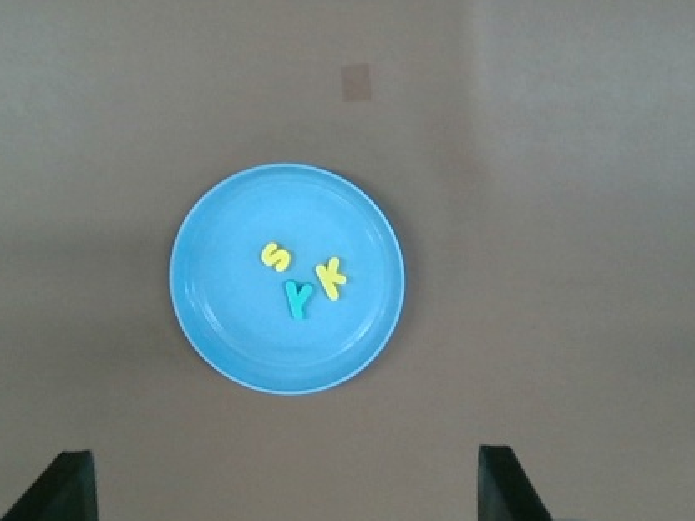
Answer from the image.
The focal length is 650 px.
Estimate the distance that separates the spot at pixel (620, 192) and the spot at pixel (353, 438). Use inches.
12.5 inches.

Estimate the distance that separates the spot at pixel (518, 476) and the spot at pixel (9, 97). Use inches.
22.0 inches.

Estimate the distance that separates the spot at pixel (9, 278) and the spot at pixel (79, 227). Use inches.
3.2 inches.

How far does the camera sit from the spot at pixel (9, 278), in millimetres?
575 millimetres.

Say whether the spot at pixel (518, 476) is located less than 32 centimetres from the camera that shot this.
Yes.

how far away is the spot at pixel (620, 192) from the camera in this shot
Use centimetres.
55.0 centimetres.

